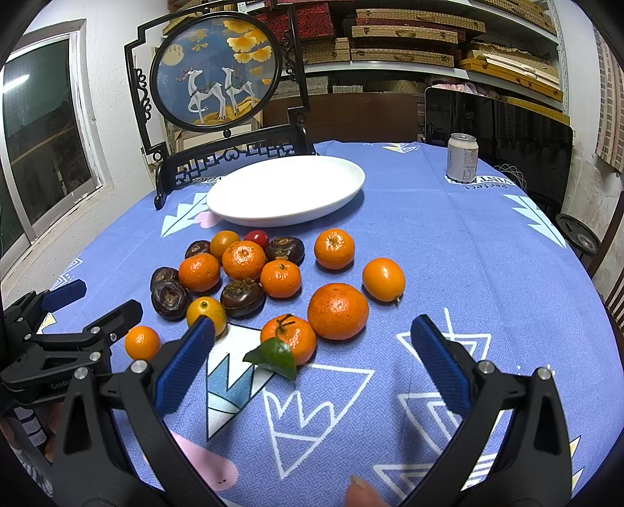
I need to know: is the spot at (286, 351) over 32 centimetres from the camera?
no

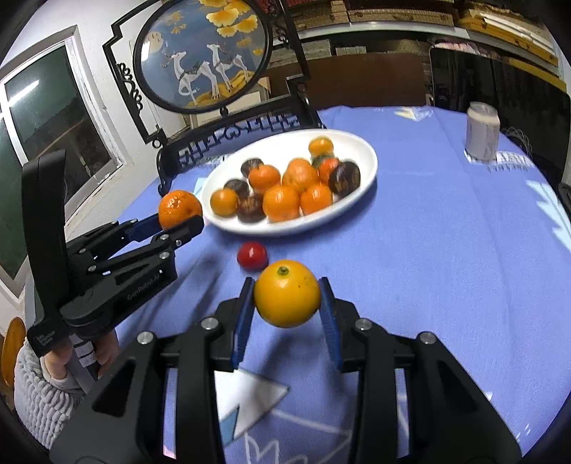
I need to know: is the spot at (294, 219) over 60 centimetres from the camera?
no

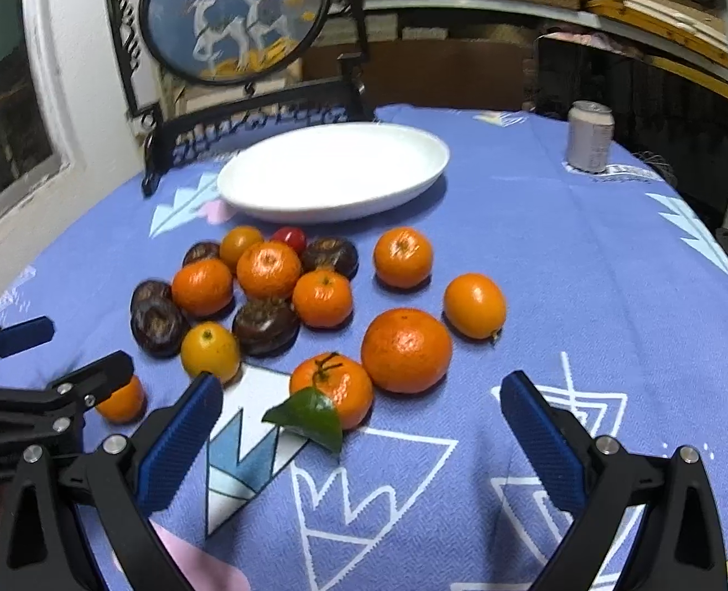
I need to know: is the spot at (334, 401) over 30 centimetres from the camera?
no

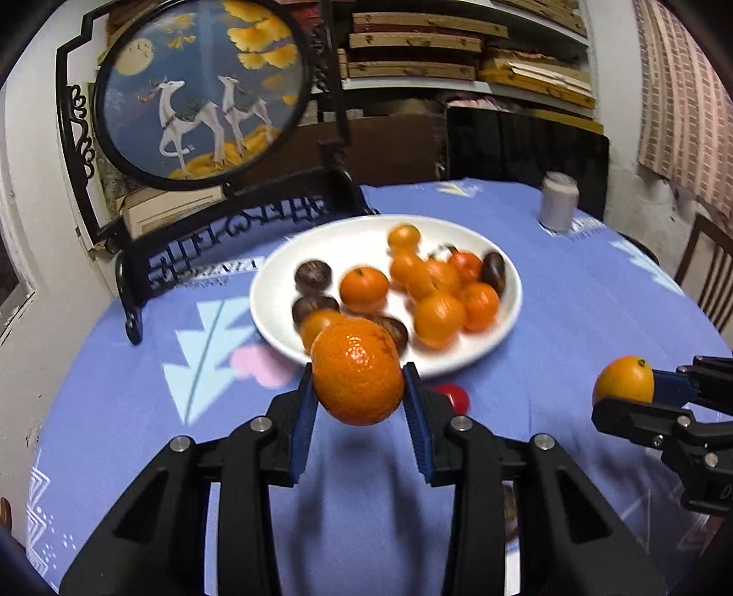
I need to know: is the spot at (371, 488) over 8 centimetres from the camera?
yes

